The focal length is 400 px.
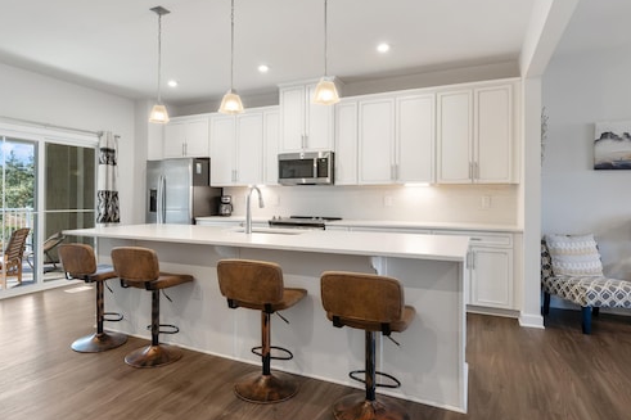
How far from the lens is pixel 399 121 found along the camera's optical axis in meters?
4.88

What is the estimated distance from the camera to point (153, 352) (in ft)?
9.91

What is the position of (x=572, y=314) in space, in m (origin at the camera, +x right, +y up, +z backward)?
(2.72, -1.10, -4.58)

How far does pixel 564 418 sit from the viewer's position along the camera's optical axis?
2.45m

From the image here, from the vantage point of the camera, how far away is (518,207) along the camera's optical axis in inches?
181

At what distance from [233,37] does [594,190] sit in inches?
165

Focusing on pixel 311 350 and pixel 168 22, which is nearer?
pixel 311 350

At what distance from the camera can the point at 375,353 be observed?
259 centimetres

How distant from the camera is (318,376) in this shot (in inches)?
112

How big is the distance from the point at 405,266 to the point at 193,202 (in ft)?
12.9

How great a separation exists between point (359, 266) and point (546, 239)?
2761 mm

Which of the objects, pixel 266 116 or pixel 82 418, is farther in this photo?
pixel 266 116

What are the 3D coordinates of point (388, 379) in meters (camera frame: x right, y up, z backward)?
(0.46, -1.08, -2.66)

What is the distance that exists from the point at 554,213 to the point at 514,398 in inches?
110

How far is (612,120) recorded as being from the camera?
457cm

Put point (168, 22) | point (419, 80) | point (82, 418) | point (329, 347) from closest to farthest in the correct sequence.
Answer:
point (82, 418), point (329, 347), point (168, 22), point (419, 80)

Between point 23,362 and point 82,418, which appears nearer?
point 82,418

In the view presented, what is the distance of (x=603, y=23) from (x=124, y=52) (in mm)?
4706

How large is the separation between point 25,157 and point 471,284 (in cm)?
553

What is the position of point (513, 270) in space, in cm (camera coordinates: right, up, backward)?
(198, -60, -428)

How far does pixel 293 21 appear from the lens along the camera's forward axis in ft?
11.6

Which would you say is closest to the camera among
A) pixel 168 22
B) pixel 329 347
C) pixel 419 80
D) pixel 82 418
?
pixel 82 418

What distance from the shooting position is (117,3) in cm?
307
